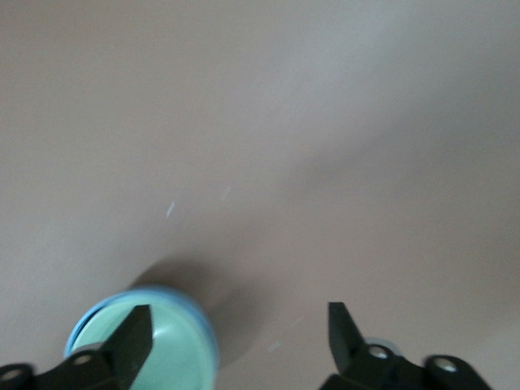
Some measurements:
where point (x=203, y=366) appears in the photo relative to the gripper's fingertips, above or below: below
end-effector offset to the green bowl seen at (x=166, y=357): left: 81 mm, down: 113 mm and forward: 129 mm
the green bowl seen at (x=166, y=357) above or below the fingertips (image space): below
